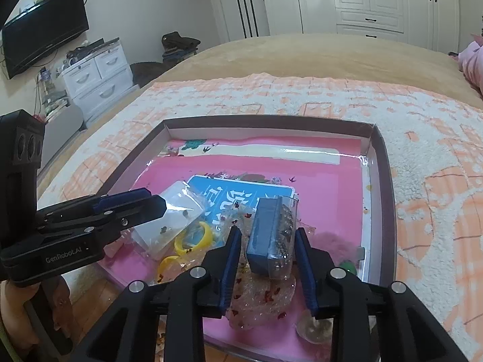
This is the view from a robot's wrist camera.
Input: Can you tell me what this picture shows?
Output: A black robotic gripper reaches over a dark-rimmed tray with a pink base holding a small grey-blue block, clear plastic wrapping and a yellow ring-like item, all on a bed with a patterned cover in a room with white drawers.
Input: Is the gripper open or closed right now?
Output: The gripper's fingers are apart, so it is open at least partway.
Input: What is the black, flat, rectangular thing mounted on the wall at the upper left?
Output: It looks like a flat-screen television.
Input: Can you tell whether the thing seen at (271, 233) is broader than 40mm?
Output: No.
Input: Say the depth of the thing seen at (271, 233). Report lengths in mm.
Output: 104mm.
